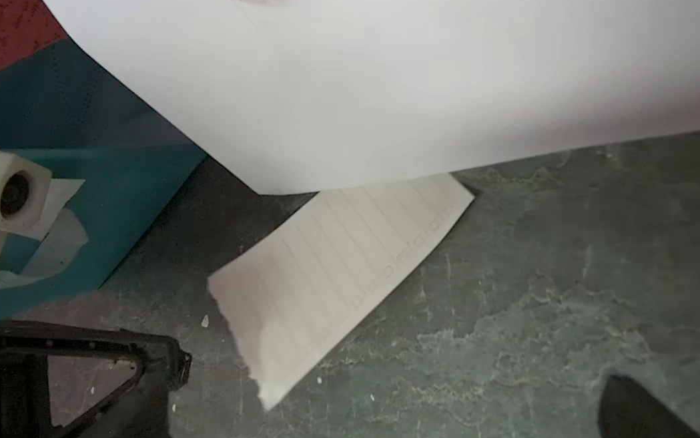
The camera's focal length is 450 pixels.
[INFO] greater camera distance (the spot at (247, 340), the spot at (604, 7)): the spot at (247, 340)
[INFO] real distance the spot at (604, 7) to the spot at (376, 187): 16cm
[INFO] the spot at (247, 340) to the spot at (433, 373) straight line: 15cm
[INFO] closer: the spot at (577, 17) or the spot at (376, 187): the spot at (577, 17)
[INFO] camera range to the spot at (262, 153): 22cm
